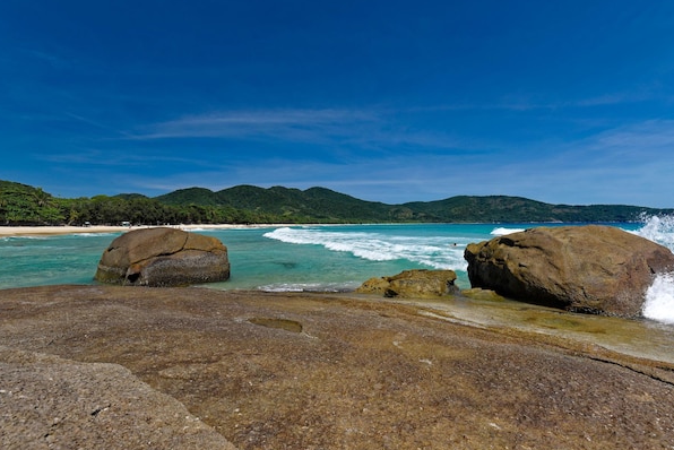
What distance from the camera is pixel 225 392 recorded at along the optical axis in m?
4.49

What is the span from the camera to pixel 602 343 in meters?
8.44

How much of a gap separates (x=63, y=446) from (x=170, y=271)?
15150 millimetres

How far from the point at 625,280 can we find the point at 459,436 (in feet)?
38.6

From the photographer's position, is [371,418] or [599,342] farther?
[599,342]

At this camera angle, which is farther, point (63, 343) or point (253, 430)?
point (63, 343)

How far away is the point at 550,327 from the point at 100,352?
10.6 metres

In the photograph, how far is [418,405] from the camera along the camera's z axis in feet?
14.5

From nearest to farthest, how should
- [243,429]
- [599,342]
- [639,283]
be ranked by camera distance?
[243,429] → [599,342] → [639,283]

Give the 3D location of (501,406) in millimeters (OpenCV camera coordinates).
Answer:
(2039, 2254, 4466)

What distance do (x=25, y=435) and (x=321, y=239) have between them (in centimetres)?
5129

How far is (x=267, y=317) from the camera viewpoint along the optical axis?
9190 mm

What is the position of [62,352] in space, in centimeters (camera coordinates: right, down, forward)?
(-436, 203, 574)

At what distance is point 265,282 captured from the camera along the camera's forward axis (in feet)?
60.3

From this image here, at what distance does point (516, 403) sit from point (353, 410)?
211 cm

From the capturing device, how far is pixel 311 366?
18.0 ft

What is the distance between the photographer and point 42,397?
3858mm

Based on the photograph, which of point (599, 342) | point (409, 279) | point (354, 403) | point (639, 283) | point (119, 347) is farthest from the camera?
point (409, 279)

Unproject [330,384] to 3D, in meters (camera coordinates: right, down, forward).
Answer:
(-0.08, 2.16, 4.87)

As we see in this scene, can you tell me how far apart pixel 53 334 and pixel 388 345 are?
6.21 m

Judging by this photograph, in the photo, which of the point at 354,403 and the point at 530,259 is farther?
the point at 530,259

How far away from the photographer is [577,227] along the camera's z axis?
13.9 m

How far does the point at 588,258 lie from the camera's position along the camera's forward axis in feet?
41.1
